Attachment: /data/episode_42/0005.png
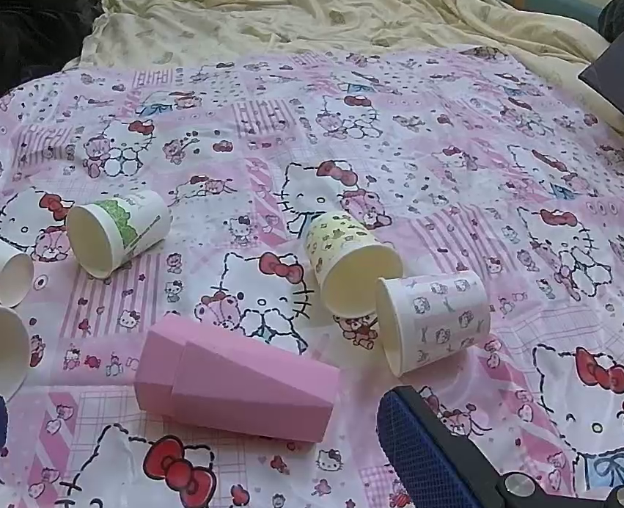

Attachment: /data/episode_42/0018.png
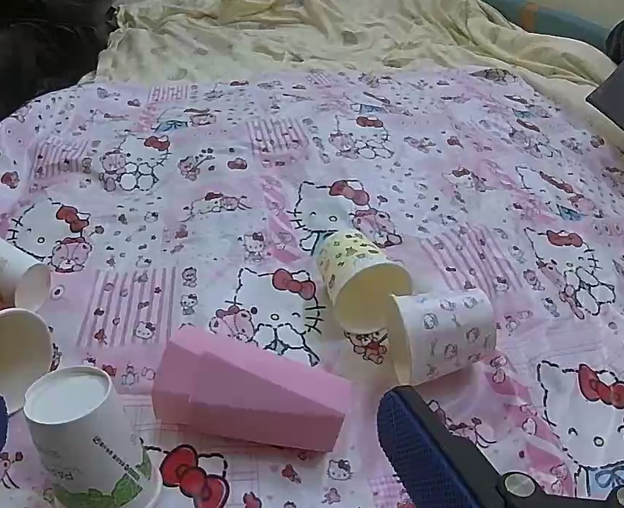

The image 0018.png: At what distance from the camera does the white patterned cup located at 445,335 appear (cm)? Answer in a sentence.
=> Relative to the camera, the white patterned cup located at 445,335 sits at a depth of 29.6 cm.
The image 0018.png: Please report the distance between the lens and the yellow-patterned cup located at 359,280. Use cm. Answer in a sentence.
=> Along the camera's viewing axis, the yellow-patterned cup located at 359,280 is 34.5 cm out.
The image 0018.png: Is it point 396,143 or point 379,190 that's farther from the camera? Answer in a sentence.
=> Between point 396,143 and point 379,190, the greater distance from the camera belongs to point 396,143.
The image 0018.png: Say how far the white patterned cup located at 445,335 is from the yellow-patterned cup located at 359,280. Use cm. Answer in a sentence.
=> The vector from the white patterned cup located at 445,335 to the yellow-patterned cup located at 359,280 has a length of 8.2 cm.
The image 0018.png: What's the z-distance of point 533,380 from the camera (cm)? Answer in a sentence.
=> Looking through the camera, point 533,380 is about 31.7 cm away.
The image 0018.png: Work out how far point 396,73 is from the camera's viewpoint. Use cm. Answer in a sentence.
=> Point 396,73 sits 97.5 cm from the camera.
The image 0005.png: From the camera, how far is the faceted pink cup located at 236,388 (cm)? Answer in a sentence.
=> The faceted pink cup located at 236,388 has a depth from the camera of 25.1 cm.
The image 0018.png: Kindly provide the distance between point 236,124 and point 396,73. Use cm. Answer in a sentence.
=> The distance from point 236,124 to point 396,73 is 48.2 cm.
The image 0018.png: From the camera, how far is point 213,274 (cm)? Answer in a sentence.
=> Point 213,274 appears at a camera distance of 41.7 cm.
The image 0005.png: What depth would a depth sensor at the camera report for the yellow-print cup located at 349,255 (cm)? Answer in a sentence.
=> The yellow-print cup located at 349,255 appears at a camera distance of 33.2 cm.
